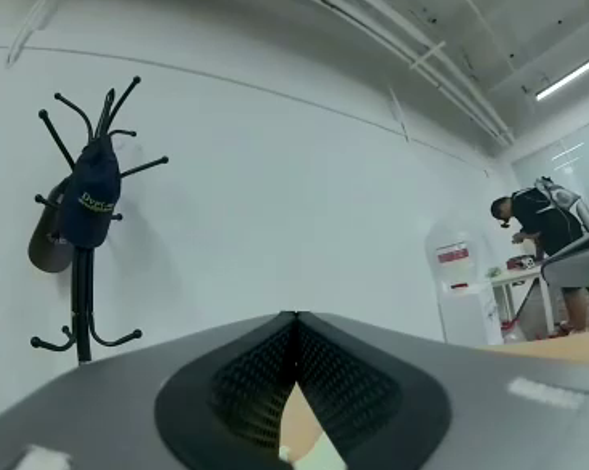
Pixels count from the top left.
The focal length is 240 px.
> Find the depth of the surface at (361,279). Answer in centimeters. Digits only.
113
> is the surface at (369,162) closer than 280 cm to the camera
Yes.
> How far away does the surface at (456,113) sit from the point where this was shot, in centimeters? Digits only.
328
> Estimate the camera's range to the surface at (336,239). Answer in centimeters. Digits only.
111
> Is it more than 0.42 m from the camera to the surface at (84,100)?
Yes.
